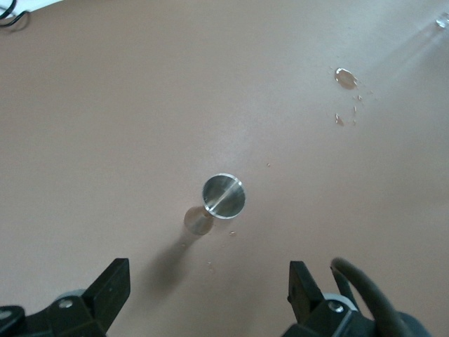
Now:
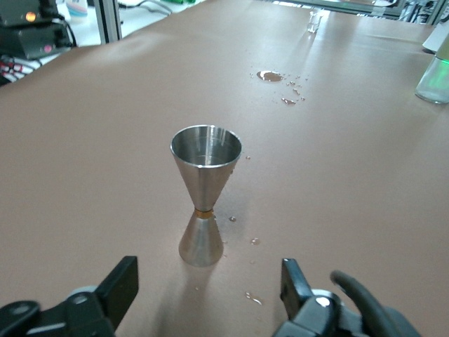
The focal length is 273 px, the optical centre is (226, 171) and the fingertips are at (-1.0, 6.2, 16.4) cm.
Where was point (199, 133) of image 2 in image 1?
[224, 184]
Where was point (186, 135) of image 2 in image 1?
[214, 183]
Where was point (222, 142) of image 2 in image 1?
[237, 195]
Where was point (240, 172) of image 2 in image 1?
[257, 175]
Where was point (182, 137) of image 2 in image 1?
[211, 183]
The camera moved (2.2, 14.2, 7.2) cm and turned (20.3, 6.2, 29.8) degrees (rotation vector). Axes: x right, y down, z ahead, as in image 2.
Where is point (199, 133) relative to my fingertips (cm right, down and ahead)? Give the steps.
In image 1: (224, 184)
Lens distortion: small
Without the rotation = (224, 184) rotated by (-20.3, -6.2, -29.8) degrees = (228, 290)
Disparity in y = 290 - 133 = 157 px
Pixels from centre = 290 - 171 = 119 px
Depth = (focal length * move down - pixels from centre * move ahead) / disparity = (273 * 14.2 - 119 * 7.2) / 157 = (3876.6 - 856.8) / 157 = 3019.8 / 157 = 19.2 cm
Right of the camera = (x - centre x) * depth / focal length = (199 - 226) * 19.2 / 273 = -1.9 cm
Down from the camera = (y - centre y) * depth / focal length = (133 - 171) * 19.2 / 273 = -2.7 cm
Offset = (right, down, depth) - fingertips = (-1.9, -2.7, 19.2) - (-1.0, 6.2, 16.4) = (-0.9, -8.9, 2.8) cm
Is that point where the fingertips would close? no
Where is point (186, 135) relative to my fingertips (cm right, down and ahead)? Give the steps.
In image 1: (214, 183)
Lens distortion: small
Without the rotation = (214, 183) rotated by (-20.3, -6.2, -29.8) degrees = (218, 295)
Disparity in y = 295 - 135 = 160 px
Pixels from centre = 295 - 171 = 124 px
Depth = (focal length * move down - pixels from centre * move ahead) / disparity = (273 * 14.2 - 124 * 7.2) / 160 = (3876.6 - 892.8) / 160 = 2983.8 / 160 = 18.6 cm
Right of the camera = (x - centre x) * depth / focal length = (186 - 226) * 18.6 / 273 = -2.7 cm
Down from the camera = (y - centre y) * depth / focal length = (135 - 171) * 18.6 / 273 = -2.5 cm
Offset = (right, down, depth) - fingertips = (-2.7, -2.5, 18.6) - (-1.0, 6.2, 16.4) = (-1.7, -8.7, 2.2) cm
Is that point where the fingertips would close? no
